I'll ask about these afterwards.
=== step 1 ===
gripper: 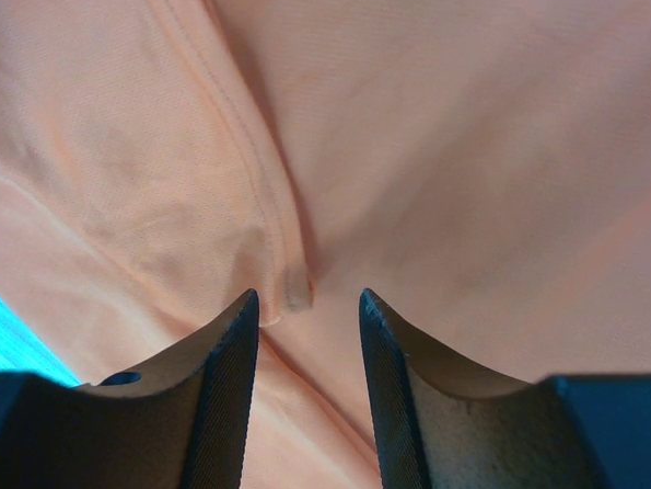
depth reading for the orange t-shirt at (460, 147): 0.137m
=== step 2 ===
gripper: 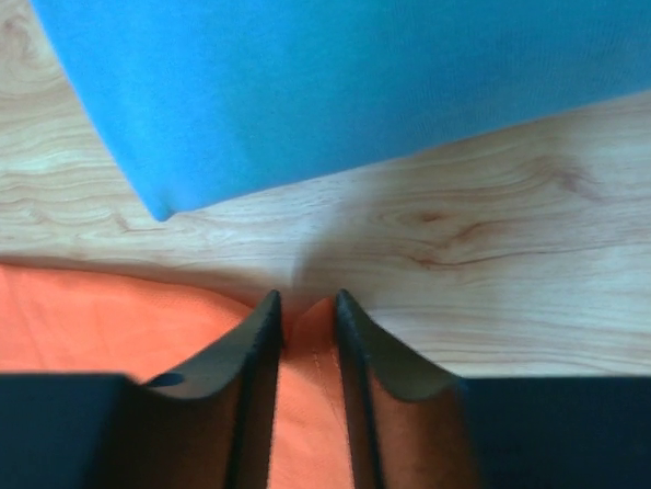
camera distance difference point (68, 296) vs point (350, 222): 0.068m
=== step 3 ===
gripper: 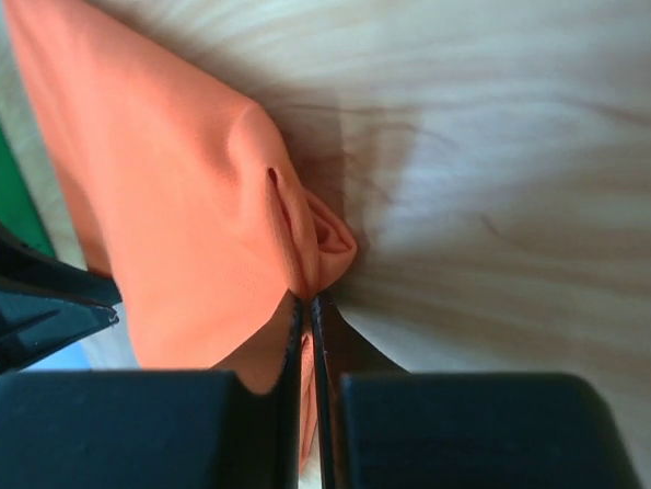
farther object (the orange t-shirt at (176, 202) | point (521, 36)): The orange t-shirt at (176, 202)
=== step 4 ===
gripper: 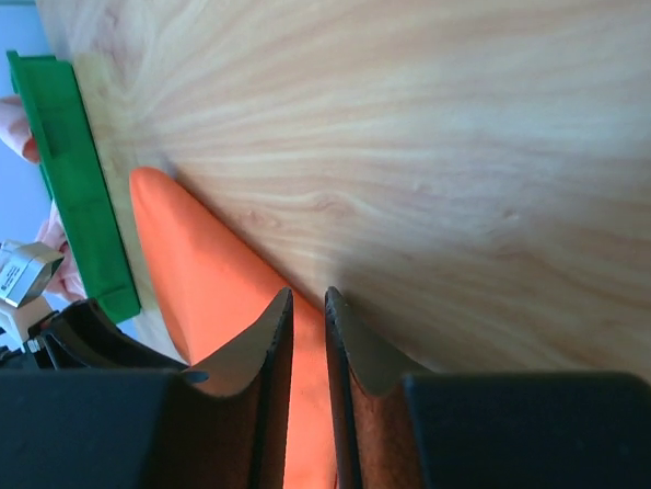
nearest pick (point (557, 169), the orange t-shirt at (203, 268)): Point (557, 169)
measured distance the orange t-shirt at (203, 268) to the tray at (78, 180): 0.407m
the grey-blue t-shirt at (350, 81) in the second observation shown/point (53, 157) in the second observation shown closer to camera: The grey-blue t-shirt at (350, 81) in the second observation shown
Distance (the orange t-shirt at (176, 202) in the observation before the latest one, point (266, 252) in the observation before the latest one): 0.067m
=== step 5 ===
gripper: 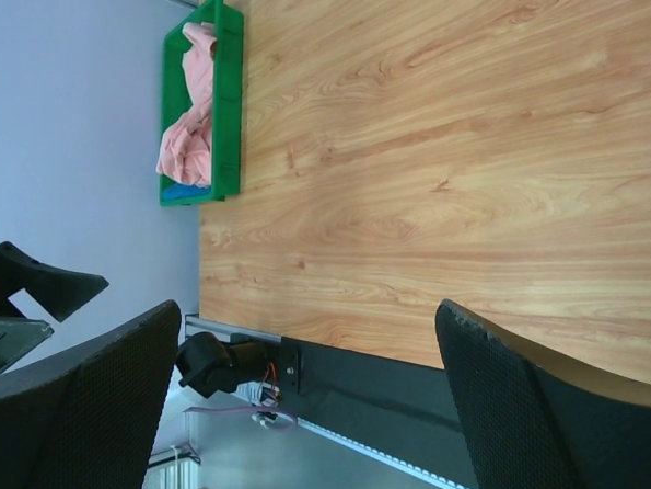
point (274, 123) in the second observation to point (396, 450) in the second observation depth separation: 0.047m
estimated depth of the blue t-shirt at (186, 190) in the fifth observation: 0.870m
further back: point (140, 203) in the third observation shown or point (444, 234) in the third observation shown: Point (140, 203) in the third observation shown
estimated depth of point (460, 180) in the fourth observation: 0.095m
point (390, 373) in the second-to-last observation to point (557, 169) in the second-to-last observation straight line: 0.048m
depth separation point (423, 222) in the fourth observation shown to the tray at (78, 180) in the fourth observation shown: 0.416m
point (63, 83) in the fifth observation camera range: 0.798m
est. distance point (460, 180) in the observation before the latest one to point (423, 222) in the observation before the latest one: 0.017m
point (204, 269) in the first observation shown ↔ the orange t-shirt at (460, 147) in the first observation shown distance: 0.111m
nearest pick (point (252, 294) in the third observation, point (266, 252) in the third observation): Point (266, 252) in the third observation
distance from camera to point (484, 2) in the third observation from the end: 0.078m
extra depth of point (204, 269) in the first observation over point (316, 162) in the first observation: 0.028m
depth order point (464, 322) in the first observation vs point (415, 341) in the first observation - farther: Point (464, 322) in the first observation
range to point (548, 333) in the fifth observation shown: 0.397m
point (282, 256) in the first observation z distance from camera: 0.166m
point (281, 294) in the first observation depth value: 0.171m
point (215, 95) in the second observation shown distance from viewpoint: 0.102m
